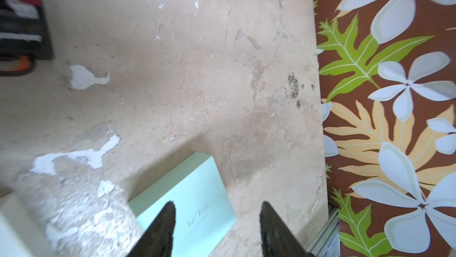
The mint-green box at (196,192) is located 10.0 cm from the end effector's fingertips.
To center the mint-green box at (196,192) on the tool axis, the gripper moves 2.5 cm to the left and 6.7 cm down.
